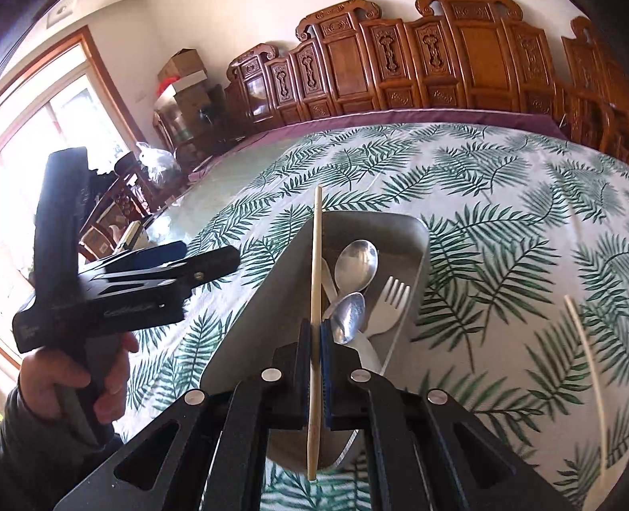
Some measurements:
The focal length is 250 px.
How far from the camera would you say the point at (x=372, y=241) is?
Options: 0.237m | 0.345m
Answer: 0.237m
Please tell me the depth of the point at (x=247, y=238) as seen from the camera.
Options: 0.374m | 0.560m | 1.256m | 0.839m
Answer: 0.374m
Estimate the camera's range to the point at (x=215, y=209).
Options: 0.298m | 0.172m | 0.517m | 0.099m
Answer: 0.517m
If I drew a straight line from the point at (x=215, y=209) to the point at (x=466, y=193), how long would it be?
Options: 0.276m | 0.088m | 0.156m | 0.488m
Answer: 0.488m
Distance of the point at (x=466, y=193) from the lens?
Options: 0.179m | 0.273m
Answer: 0.273m
Of the point at (x=402, y=92) and the point at (x=466, y=182), which sits deeper in the scene?
Options: the point at (x=466, y=182) | the point at (x=402, y=92)
Answer: the point at (x=402, y=92)
How much is the distance from the point at (x=466, y=182) to the point at (x=402, y=92)?
Options: 0.976m | 0.505m
Answer: 0.976m
How far is the point at (x=180, y=106) located from the point at (x=247, y=238)?
Options: 3.667m | 1.753m
Answer: 1.753m
